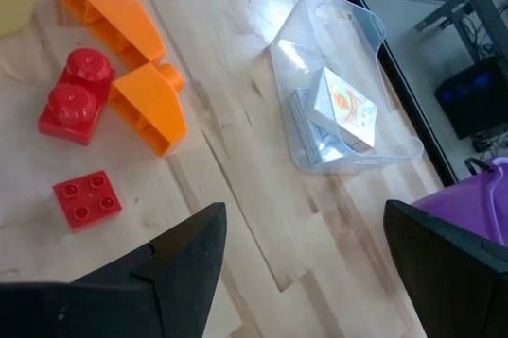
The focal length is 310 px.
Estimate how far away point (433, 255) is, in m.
0.078
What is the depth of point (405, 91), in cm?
50.3
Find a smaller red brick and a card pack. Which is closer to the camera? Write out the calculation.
Smaller red brick: at (87, 198), depth: about 20.4 cm
Card pack: at (346, 110), depth: about 35.6 cm
Comparison: 20.4 < 35.6
Closer to the camera: smaller red brick
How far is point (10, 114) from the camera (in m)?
0.211
